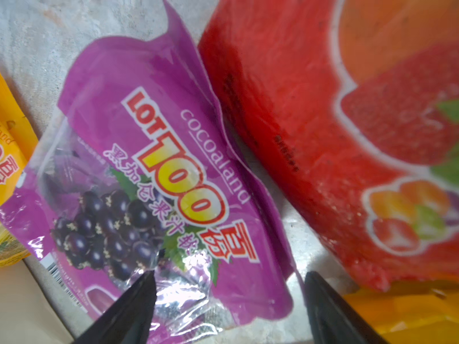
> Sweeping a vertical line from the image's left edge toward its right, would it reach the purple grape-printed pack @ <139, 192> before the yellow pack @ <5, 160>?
No.
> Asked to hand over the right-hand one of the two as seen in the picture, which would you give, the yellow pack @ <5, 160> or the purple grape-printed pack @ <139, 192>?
The purple grape-printed pack.
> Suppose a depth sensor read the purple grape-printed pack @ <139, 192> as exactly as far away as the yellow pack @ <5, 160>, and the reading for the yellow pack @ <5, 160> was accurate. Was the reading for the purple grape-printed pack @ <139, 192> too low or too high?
Too high.
